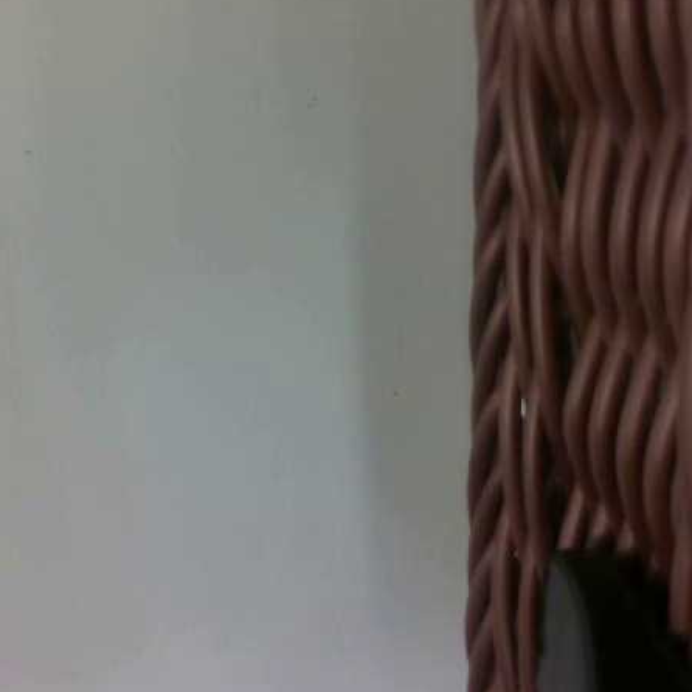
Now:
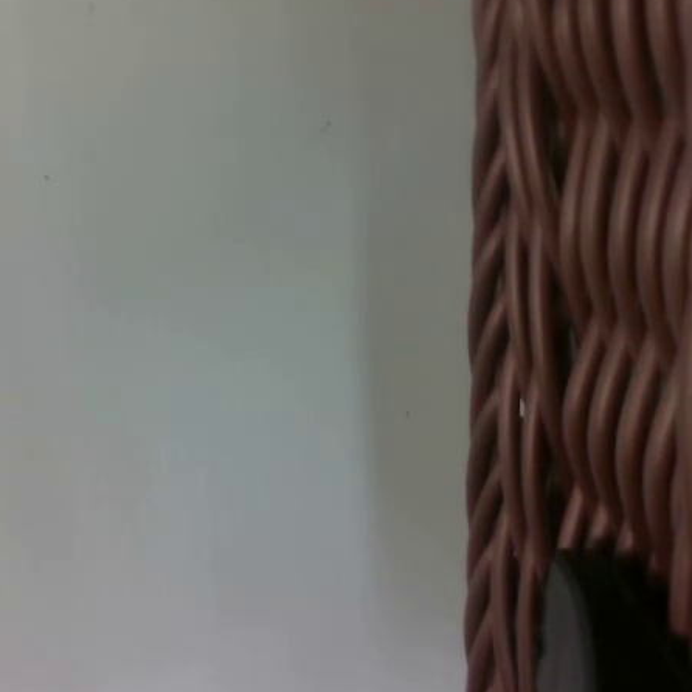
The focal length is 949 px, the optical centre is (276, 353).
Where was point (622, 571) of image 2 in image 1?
on the gripper
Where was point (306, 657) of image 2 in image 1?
[292, 638]
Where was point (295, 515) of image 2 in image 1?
[281, 497]
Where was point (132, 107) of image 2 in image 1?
[114, 84]
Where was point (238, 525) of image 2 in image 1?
[223, 507]
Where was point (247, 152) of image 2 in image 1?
[232, 131]
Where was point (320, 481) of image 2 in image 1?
[306, 463]
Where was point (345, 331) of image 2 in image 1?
[331, 312]
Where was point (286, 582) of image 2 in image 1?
[272, 564]
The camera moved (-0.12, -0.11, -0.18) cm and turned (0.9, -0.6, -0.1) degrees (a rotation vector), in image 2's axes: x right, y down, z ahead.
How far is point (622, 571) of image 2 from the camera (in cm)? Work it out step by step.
In image 1: it moves with the camera, so can't triangulate
Depth ≈ 13.2 cm
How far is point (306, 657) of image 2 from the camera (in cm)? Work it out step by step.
In image 1: (292, 638)
Lens distortion: small
With the camera's turn undone = (292, 638) rotated by (-0.9, 0.6, 0.1) degrees = (302, 654)
Parallax in x = 302 − 306 = -4 px, too small to triangulate
Depth ≈ 29.1 cm
